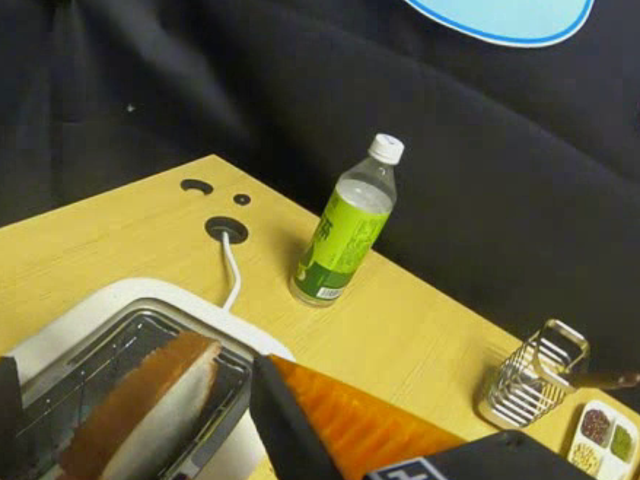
Estimate the camera's range to pixel 285,3. I need it in inches. A rough figure will do. Answer: about 24 inches
the depth at pixel 10,216? I need it in inches. A rough figure will do. Answer: about 31 inches
What distance separates pixel 210,416 from the camera? I need it in inches. A rough figure will do. Answer: about 8 inches
Work out how far pixel 107,269 is from the camera's viewpoint. I need it in inches. A rough figure will do. Answer: about 18 inches
Does pixel 461,158 sit beyond the 50 inches mark from the camera? Reply YES or NO. Answer: NO
I'm trying to tell which is farther from the camera, pixel 449,237 or pixel 245,457. Answer: pixel 449,237
Pixel 210,416 to pixel 285,3, how far? I need it in inches. A rough figure will do. Answer: about 25 inches
what's the real distance pixel 107,269 to pixel 245,457
I need it in inches. A rough figure will do. Answer: about 13 inches
